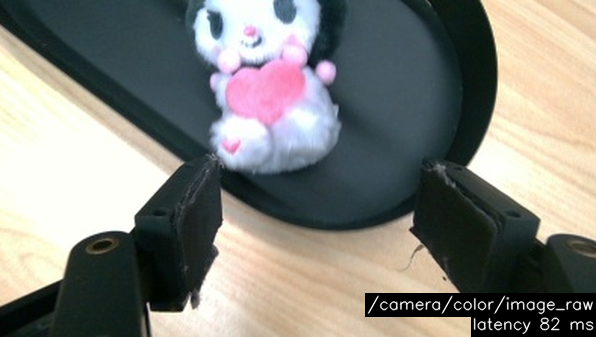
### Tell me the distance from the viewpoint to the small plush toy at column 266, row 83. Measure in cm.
Its depth is about 13.1 cm.

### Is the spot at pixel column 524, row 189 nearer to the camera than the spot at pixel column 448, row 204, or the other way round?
The spot at pixel column 448, row 204 is in front.

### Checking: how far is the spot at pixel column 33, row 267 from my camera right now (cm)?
16.8 cm from the camera.

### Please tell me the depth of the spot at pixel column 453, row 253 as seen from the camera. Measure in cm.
Roughly 8.4 cm.

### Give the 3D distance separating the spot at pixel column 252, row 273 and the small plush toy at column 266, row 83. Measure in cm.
Somewhere around 9.8 cm.

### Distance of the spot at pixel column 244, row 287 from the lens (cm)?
Close to 17.1 cm.

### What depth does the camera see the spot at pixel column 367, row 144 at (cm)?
That's 17.8 cm.

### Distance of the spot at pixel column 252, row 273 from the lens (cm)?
17.2 cm, roughly.

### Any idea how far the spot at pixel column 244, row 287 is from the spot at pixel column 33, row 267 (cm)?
~11.0 cm

